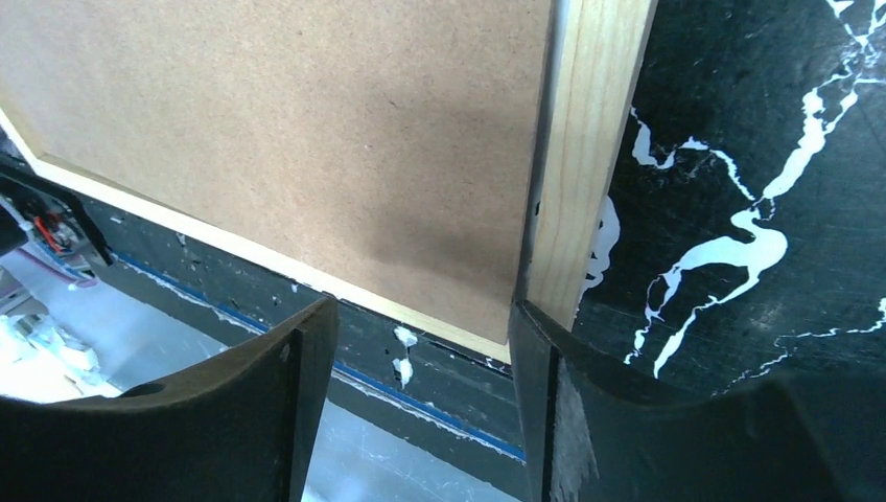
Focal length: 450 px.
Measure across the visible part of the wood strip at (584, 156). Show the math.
Actual size: about 1.7 cm
Edges: (548, 147), (613, 164)
Size in pixels = sqrt((613 - 548)^2 + (164 - 147)^2) = 67 px
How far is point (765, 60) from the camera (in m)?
0.09
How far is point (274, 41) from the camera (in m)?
0.14
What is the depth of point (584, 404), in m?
0.07
